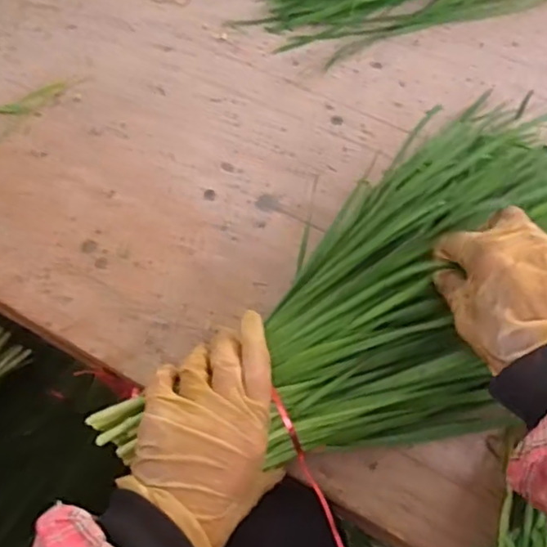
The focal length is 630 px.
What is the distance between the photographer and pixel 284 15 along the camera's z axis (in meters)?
0.721

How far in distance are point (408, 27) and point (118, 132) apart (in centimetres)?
33.4

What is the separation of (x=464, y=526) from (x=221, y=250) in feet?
1.003

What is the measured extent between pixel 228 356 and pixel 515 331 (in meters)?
0.183

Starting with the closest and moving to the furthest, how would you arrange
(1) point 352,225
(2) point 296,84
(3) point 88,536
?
(3) point 88,536, (1) point 352,225, (2) point 296,84

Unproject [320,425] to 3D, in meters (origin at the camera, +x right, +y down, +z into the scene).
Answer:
(0.032, 0.103, 0.414)

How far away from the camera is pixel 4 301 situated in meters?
0.553

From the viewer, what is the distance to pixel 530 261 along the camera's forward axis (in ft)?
1.141

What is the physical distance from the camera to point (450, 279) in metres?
0.418

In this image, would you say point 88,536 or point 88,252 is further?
point 88,252

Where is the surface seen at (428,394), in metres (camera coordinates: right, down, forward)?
(0.109, 0.085, 0.427)

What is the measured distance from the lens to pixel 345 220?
0.480 m

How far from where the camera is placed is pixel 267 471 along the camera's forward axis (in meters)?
0.426

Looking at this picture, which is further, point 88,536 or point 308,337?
point 308,337

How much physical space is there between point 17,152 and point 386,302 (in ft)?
1.344

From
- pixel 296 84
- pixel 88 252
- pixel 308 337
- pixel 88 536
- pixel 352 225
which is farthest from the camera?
pixel 296 84

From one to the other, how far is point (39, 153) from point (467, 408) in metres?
0.467

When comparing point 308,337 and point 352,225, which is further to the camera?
point 352,225

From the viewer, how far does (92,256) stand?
575mm

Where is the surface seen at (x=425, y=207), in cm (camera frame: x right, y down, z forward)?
(11.4, -4.9, 46.6)

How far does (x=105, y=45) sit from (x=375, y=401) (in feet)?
1.711

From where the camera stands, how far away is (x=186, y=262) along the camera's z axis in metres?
0.565

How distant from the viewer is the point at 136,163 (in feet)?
2.069
